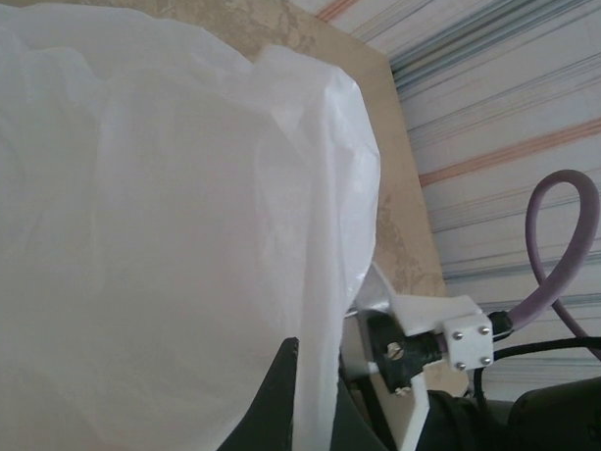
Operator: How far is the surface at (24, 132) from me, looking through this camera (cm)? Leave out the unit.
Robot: 24.7
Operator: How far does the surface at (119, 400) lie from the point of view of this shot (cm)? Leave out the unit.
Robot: 26.7
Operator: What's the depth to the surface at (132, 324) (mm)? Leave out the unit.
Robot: 281
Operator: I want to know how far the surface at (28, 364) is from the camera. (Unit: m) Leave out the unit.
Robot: 0.228
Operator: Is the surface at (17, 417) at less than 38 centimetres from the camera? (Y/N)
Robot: Y
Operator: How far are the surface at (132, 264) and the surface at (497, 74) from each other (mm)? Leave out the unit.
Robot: 760
